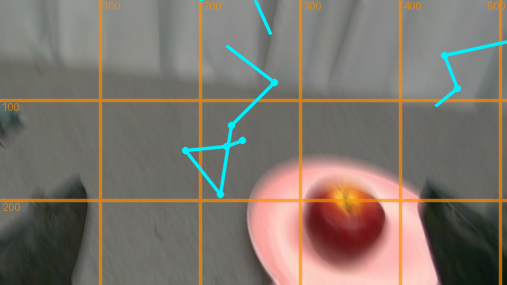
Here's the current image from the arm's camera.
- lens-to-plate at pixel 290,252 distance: 0.432m
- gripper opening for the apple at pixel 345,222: 0.080m
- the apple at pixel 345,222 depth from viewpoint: 0.385m
